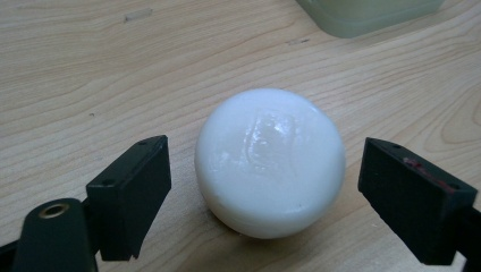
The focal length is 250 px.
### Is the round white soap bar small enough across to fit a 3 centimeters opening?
No.

